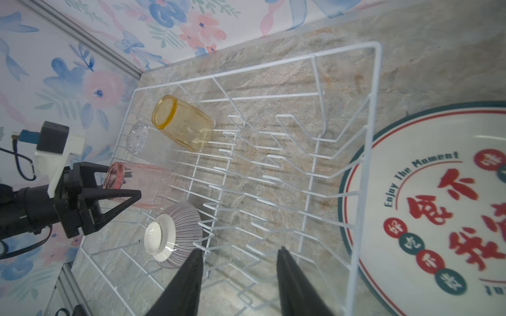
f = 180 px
In this shot, the vertical image direction of the pink tumbler near 134,177 with respect to the plate near 433,267 is up.
the depth move for the rack near 241,174 to reach the plate near 433,267, relative to the camera, is closer
The rack near 241,174 is placed, relative to the pink tumbler near 134,177, to the right in this shot.
